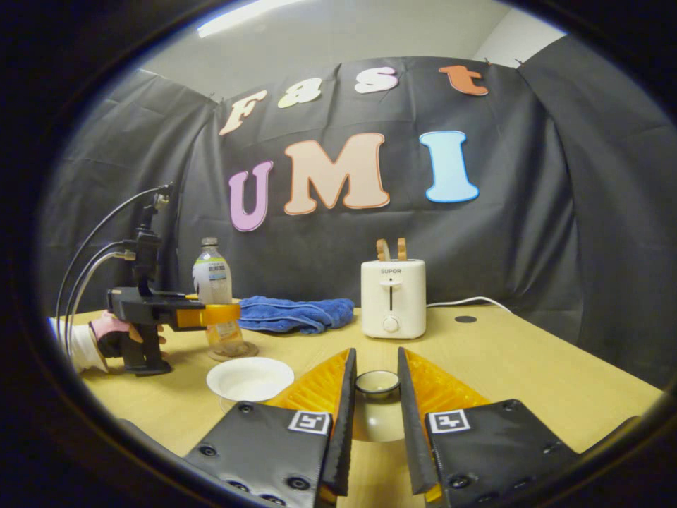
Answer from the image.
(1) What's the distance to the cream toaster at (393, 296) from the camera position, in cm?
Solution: 39.9 cm
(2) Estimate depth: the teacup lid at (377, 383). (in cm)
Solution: 10.6 cm
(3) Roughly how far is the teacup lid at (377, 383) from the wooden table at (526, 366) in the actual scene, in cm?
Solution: 26.9 cm
